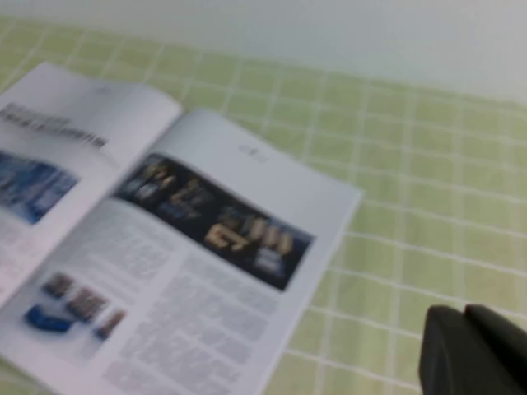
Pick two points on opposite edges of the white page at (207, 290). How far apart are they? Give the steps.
Real size ≈ 20.8 cm
Edge pixels: (82, 224), (289, 334)
Size in the image = √((289 - 82)² + (334 - 224)²) = 234 px
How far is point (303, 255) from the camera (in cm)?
43.0
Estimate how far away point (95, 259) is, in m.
0.426
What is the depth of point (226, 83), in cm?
56.7
